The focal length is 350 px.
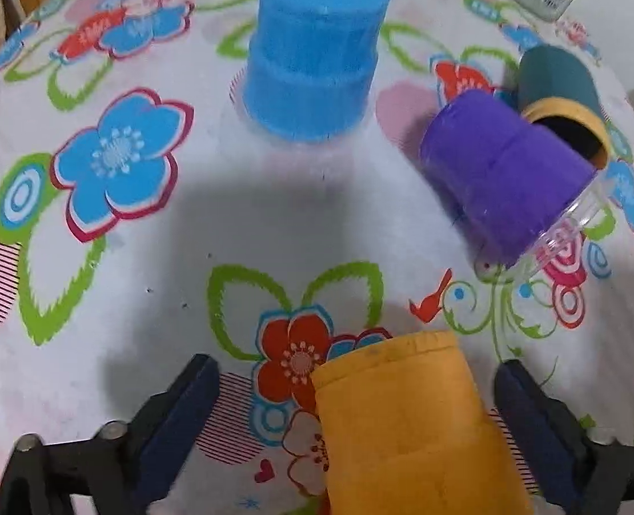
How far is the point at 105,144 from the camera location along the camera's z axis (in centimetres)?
16.3

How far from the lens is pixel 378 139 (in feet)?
0.601

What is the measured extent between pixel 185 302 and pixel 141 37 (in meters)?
0.199

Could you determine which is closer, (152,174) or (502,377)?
(502,377)

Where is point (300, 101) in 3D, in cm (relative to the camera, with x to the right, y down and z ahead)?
(-0.9, -6.9, 14.5)

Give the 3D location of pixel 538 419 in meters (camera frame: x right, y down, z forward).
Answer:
(0.058, 0.044, 0.072)

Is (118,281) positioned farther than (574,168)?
Yes

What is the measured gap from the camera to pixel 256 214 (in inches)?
6.27

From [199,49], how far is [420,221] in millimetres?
180

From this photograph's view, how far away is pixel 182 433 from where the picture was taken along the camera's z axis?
87 millimetres

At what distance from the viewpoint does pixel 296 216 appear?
6.35 inches

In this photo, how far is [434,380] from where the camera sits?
0.317ft

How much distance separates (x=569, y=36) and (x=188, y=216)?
0.496 m

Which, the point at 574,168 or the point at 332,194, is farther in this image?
the point at 332,194

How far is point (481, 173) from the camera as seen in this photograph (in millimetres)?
133

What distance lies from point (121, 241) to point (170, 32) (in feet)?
0.530

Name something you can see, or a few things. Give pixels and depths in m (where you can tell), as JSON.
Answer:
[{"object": "orange cup", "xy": [417, 466]}, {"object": "purple cup", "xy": [506, 175], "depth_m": 0.124}, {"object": "blue cup", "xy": [312, 49], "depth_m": 0.121}]

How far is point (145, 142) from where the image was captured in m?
0.166
